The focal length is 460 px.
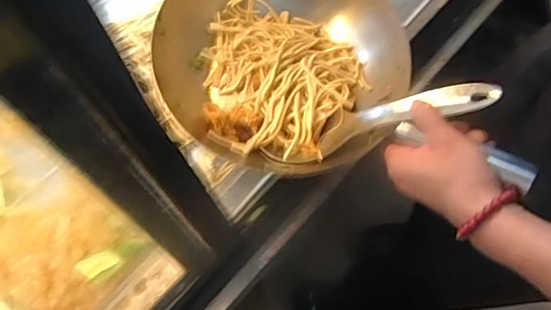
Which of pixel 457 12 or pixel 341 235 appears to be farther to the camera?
pixel 341 235

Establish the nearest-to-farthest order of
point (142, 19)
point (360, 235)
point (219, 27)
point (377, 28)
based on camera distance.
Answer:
1. point (377, 28)
2. point (219, 27)
3. point (142, 19)
4. point (360, 235)

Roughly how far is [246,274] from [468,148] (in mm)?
281

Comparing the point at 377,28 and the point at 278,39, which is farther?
the point at 278,39

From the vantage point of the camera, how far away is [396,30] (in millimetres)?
463

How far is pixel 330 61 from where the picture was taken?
19.36 inches

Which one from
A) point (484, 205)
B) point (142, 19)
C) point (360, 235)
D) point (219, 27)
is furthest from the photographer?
point (360, 235)

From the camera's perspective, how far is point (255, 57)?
1.628 feet

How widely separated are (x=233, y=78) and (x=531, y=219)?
12.26 inches

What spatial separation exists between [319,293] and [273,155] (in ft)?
2.755

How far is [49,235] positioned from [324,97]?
1.084 ft

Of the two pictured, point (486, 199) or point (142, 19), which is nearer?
point (486, 199)

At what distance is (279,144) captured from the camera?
0.472 meters

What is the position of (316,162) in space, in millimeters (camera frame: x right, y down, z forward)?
(40, 7, 449)

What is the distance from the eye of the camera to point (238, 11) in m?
0.503

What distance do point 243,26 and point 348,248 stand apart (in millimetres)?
866

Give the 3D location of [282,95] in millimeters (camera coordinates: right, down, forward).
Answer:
(8, -61, 461)

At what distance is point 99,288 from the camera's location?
484 mm

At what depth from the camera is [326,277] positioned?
1.228 meters

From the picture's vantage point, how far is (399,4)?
66.5 centimetres

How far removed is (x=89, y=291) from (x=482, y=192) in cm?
39.0

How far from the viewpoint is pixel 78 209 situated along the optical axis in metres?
0.514

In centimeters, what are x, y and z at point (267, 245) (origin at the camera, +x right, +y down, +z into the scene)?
(-0.9, 10.3, 53.0)
